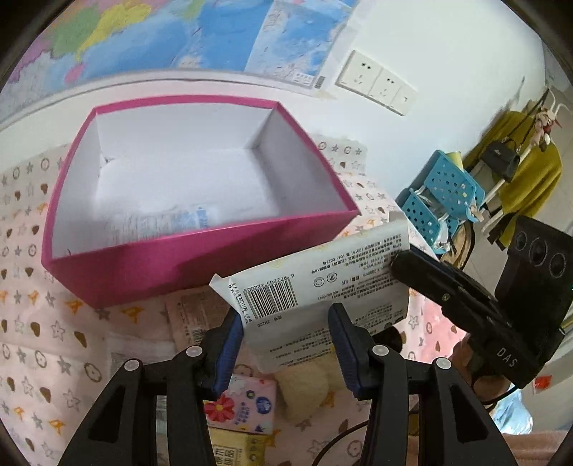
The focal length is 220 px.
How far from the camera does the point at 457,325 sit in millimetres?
94

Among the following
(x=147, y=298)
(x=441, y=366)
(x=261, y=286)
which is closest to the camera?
(x=441, y=366)

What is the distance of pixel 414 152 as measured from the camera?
23.88 inches

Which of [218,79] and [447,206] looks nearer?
[218,79]

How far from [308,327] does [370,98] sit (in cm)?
48.6

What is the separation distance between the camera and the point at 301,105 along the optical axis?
1.155 ft

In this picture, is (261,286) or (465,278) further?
(465,278)

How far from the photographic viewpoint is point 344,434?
0.172 metres

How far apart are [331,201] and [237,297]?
181 mm

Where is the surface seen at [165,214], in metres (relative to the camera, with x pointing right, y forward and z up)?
(-0.152, 0.243, 0.047)

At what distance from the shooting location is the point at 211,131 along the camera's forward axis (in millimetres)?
302

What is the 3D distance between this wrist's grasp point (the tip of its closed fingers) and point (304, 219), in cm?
8.5

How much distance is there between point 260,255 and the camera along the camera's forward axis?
214mm

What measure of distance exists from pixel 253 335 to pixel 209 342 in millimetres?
37

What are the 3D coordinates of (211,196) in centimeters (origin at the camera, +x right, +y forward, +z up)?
(-10.6, 28.6, 7.7)

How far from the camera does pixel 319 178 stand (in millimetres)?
263

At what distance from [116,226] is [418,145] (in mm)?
807

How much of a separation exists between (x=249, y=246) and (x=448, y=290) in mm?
155

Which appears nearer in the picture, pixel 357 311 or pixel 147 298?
pixel 357 311

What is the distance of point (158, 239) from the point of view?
0.410 feet

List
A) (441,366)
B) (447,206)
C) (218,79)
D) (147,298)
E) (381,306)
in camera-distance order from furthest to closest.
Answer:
1. (447,206)
2. (218,79)
3. (147,298)
4. (381,306)
5. (441,366)

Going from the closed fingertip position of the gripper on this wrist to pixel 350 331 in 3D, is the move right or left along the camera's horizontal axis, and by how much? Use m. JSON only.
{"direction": "right", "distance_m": 0.028}

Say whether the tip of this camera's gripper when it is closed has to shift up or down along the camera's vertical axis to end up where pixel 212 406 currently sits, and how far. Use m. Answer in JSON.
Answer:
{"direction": "down", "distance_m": 0.093}

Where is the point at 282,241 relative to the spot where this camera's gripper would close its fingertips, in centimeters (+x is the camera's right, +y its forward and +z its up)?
(-0.4, 7.6, 4.5)

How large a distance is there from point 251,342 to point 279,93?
0.384m

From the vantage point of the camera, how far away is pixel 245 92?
29.1 centimetres

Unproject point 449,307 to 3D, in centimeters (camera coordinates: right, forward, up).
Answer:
(9.3, 9.9, -3.2)
